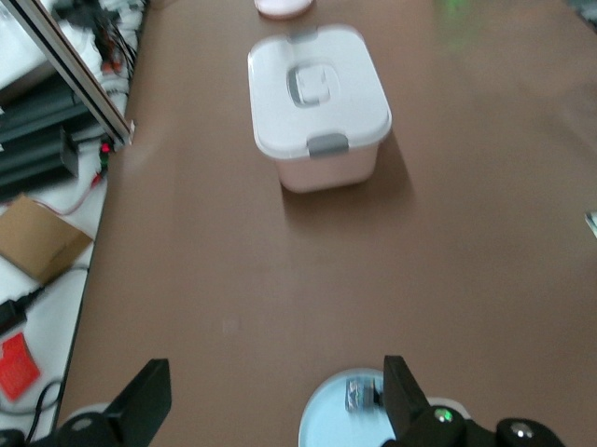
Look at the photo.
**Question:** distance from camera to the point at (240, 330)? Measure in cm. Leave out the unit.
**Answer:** 61

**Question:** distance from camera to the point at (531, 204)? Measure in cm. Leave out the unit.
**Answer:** 65

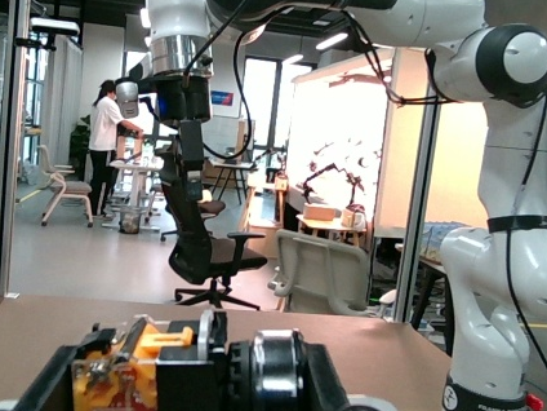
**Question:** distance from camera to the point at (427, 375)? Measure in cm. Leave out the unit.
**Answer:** 124

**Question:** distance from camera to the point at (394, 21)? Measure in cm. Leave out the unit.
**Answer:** 69

